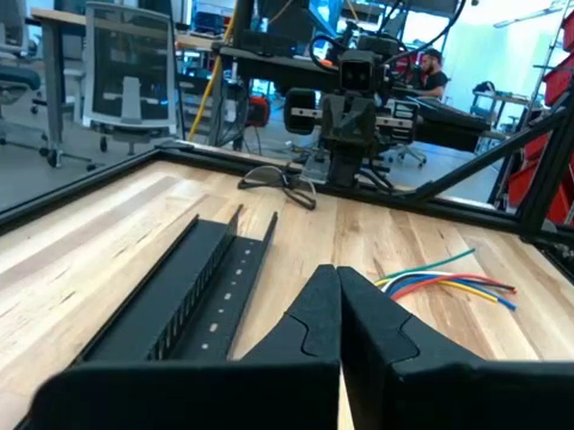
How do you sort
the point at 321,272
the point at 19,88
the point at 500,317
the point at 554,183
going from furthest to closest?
1. the point at 19,88
2. the point at 554,183
3. the point at 500,317
4. the point at 321,272

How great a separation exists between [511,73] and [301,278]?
13.184 ft

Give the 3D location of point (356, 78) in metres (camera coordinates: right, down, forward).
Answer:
(0.098, -0.191, 0.539)

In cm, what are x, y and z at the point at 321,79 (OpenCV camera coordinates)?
(8.8, -34.7, 98.9)

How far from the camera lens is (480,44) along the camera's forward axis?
11.931 feet

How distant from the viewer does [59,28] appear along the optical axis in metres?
2.787

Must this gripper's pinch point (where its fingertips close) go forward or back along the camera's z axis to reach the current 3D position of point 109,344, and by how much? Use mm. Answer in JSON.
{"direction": "forward", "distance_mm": 192}

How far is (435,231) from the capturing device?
632mm

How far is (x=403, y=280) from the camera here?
0.461 metres

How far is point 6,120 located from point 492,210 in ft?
12.519

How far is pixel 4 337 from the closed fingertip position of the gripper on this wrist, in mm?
304

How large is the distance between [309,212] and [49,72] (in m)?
3.032

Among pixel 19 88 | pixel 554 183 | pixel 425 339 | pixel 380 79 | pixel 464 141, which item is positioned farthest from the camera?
pixel 19 88

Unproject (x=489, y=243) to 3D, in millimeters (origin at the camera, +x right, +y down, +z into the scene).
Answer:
(332, 46, 617)

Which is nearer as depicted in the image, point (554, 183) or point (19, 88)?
point (554, 183)

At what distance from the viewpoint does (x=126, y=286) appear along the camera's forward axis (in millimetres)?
375

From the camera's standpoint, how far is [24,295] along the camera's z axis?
34.3 centimetres

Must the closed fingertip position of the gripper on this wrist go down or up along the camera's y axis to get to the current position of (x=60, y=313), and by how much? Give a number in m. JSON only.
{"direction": "down", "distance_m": 0.062}

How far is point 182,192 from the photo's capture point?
0.610 m

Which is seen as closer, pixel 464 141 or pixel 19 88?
pixel 464 141

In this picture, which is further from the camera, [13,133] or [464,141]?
[13,133]

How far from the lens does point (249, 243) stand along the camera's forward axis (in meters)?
0.486

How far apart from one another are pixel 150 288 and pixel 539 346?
1.283ft

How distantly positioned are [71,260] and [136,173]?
0.286 m

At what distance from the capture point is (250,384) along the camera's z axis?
35 mm

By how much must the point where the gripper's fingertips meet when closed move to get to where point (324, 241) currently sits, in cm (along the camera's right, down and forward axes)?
(3.7, 1.7, 42.0)

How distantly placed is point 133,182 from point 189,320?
0.354m
